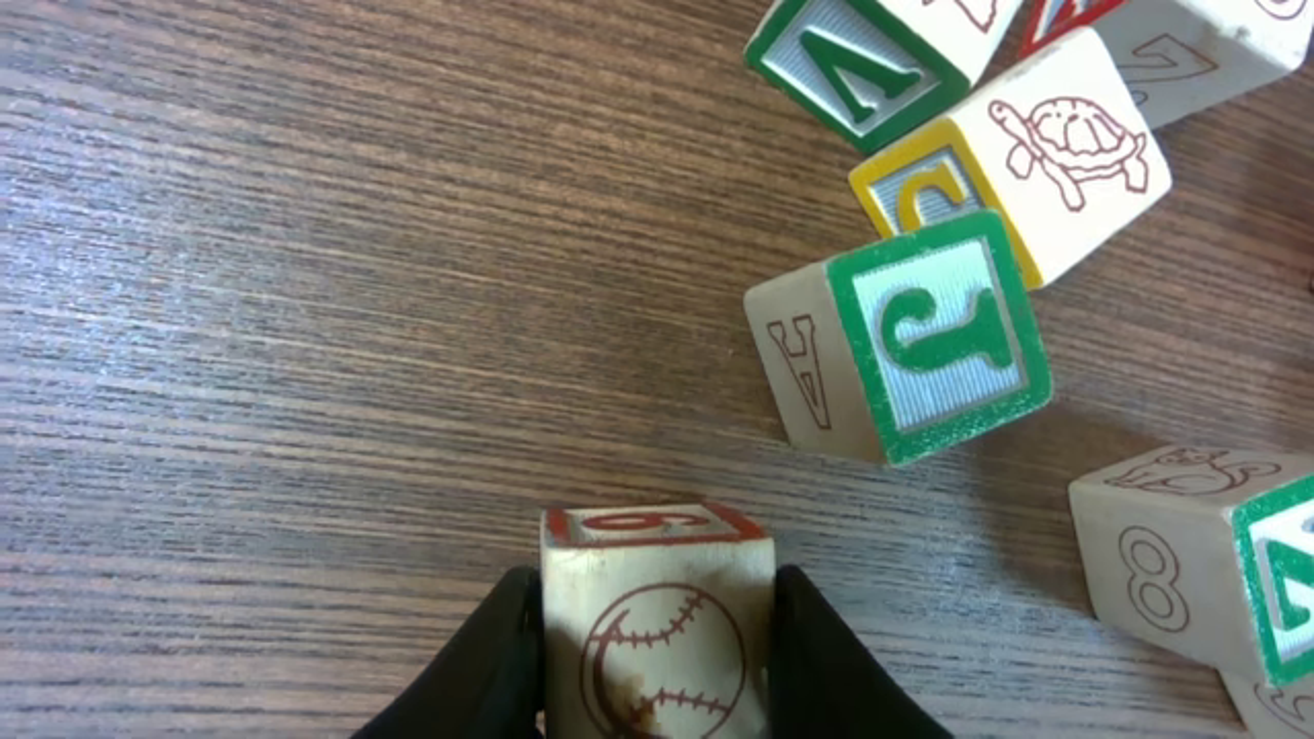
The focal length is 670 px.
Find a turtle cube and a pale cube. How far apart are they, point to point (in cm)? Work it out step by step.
Turtle cube: at (1058, 142), depth ≈ 9.7 cm
Pale cube: at (660, 629), depth ≈ 8.1 cm
Difference in the image plane ≈ 8.7 cm
Depth difference = 9.7 - 8.1 = 1.6 cm
Distance = sqrt(difference in the image plane^2 + depth difference^2) = sqrt(8.7^2 + 1.6^2) = 8.8 cm
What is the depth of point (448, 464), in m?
0.104
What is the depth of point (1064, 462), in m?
0.132
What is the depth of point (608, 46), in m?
0.113
